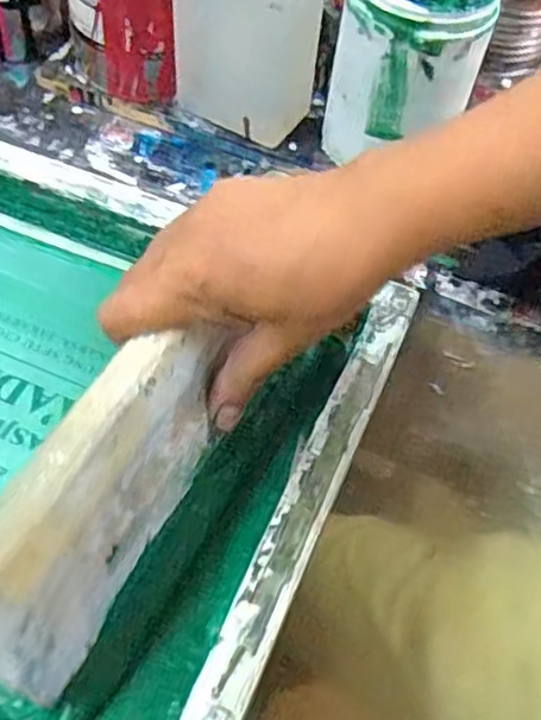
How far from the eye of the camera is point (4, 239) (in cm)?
50.5

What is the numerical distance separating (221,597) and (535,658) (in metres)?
0.245

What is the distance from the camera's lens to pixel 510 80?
646 millimetres

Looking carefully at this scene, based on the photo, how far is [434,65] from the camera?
0.464 m

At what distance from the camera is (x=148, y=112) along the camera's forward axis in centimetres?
58.6

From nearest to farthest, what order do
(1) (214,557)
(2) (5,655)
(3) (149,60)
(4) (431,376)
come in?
(2) (5,655) → (1) (214,557) → (4) (431,376) → (3) (149,60)

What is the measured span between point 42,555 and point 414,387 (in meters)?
0.266

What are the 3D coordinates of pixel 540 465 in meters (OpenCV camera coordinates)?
(0.168, 0.066, 0.448)

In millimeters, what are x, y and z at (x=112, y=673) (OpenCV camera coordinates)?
(-74, 147, 340)

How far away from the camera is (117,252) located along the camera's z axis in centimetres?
50.2

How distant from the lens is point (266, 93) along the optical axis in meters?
0.535

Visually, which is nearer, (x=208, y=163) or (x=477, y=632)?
(x=477, y=632)

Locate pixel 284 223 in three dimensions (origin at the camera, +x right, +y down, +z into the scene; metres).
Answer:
(0.006, -0.059, 0.309)

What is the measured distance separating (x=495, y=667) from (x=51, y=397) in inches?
13.67

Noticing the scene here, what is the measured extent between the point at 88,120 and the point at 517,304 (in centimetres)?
37.1

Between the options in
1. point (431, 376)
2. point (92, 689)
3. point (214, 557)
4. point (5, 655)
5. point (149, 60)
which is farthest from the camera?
point (149, 60)

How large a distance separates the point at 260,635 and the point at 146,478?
0.088 metres

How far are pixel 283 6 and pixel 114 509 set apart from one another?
33.2cm

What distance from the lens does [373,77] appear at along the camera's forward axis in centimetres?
48.2

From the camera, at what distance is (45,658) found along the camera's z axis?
29.6cm

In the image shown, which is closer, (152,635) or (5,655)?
(5,655)

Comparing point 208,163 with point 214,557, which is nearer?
point 214,557

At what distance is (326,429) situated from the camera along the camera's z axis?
0.395 metres
